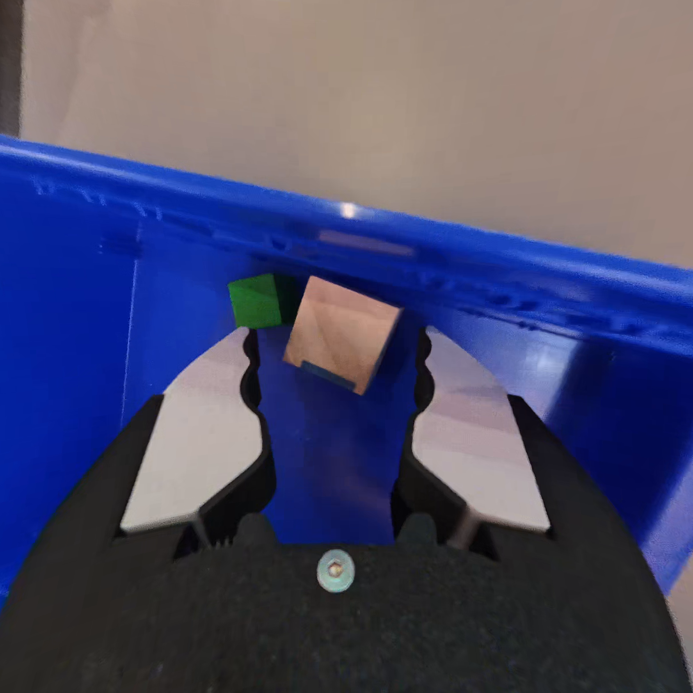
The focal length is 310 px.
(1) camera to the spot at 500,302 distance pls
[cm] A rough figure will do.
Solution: The camera is separated from the spot at 500,302 by 10 cm.
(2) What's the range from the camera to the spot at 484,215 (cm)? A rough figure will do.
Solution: From the lens, the spot at 484,215 is about 15 cm away.
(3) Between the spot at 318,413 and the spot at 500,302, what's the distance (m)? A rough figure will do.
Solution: Measured in 3D, the distance from the spot at 318,413 to the spot at 500,302 is 0.12 m.
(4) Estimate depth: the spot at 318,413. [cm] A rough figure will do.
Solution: The spot at 318,413 sits 18 cm from the camera.
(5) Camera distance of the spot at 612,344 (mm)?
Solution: The distance from the camera to the spot at 612,344 is 139 mm.
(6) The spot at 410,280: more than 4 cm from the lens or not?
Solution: yes
